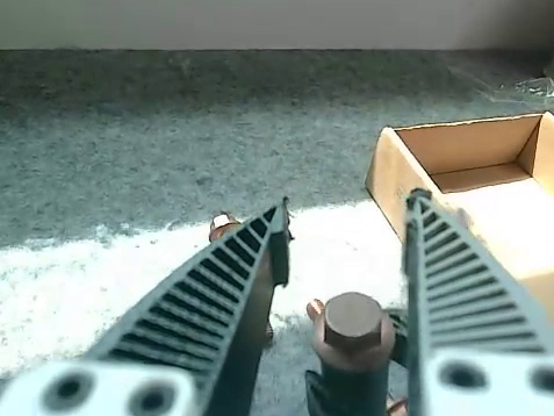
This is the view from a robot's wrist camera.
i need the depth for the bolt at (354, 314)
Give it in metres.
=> I'd say 0.128 metres.
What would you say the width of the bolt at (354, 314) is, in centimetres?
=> About 1.4 centimetres across.
